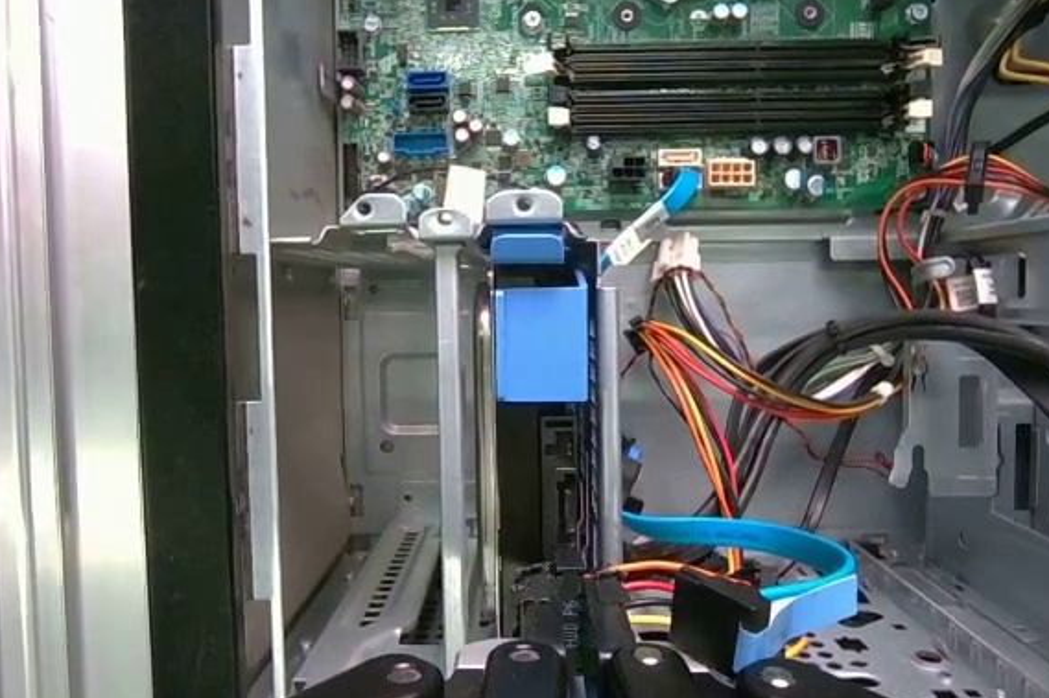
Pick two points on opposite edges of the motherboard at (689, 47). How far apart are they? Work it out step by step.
Real span ≈ 24.0 cm
Opposite edges: (338, 47), (933, 47)
Span in pixels = 933 - 338 = 595 px
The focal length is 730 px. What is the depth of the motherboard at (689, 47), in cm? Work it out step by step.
Distance from the camera = focal length * real span / span in pixels = 730 * 24.0 / 595 = 29.4 cm
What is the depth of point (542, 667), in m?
0.108
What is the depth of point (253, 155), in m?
0.159
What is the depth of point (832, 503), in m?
0.325
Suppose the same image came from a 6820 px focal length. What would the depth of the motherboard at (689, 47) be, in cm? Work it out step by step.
Distance from the camera = focal length * real span / span in pixels = 6820 * 24.0 / 595 = 275.1 cm
